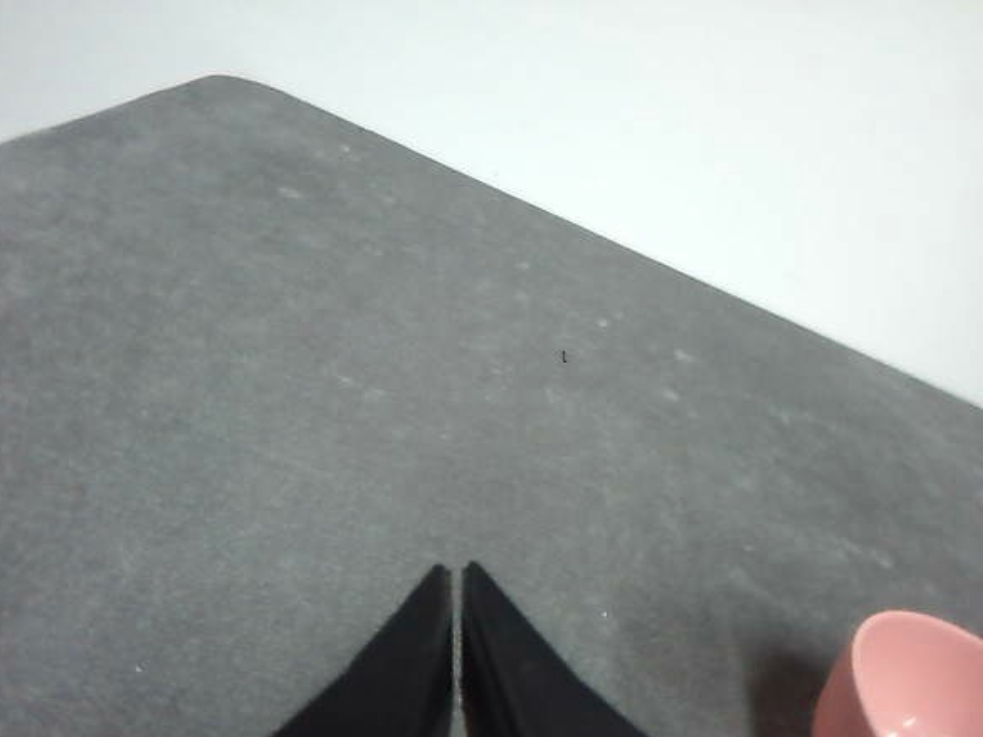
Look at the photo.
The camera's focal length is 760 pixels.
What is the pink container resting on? The pink container is resting on the grey surface.
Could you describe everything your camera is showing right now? A mottled grey surface with a rounded far corner fills most of the view, with a plain white area beyond it. A pink, rounded container is partly visible in the bottom right corner. Two dark gripper fingers reach in from the bottom edge, close together.
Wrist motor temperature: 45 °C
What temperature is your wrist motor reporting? 45 °C
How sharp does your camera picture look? Somewhat soft and grainy
Camera view: the bowl at (899,714) left or right of the gripper? Right.
What is the forward (approach-axis) distance from the jaw tips to the bowl at (899,714)? (in centimetres) ~12.7 cm.
